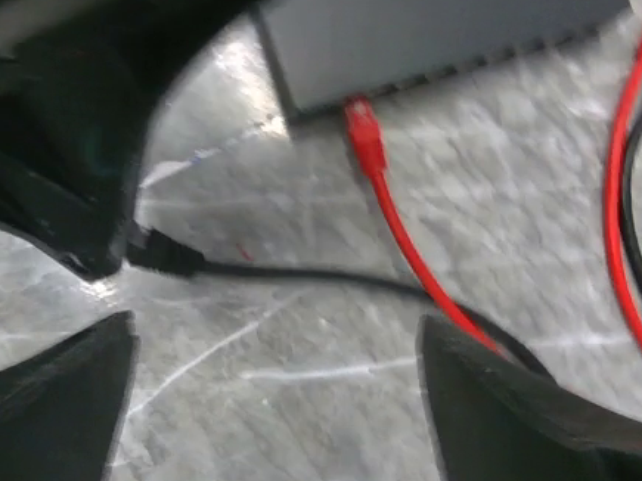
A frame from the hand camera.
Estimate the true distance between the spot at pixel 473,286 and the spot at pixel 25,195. 0.195 m
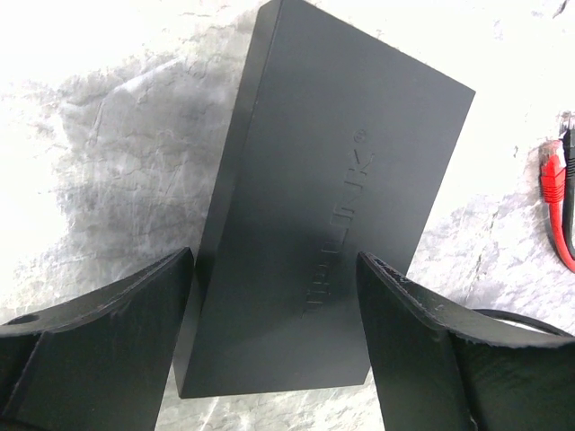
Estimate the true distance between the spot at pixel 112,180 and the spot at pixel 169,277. 0.043 m
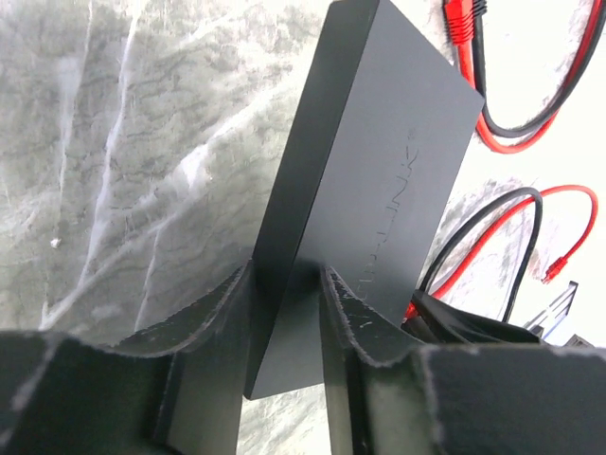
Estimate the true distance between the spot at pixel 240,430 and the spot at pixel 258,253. 0.102 m
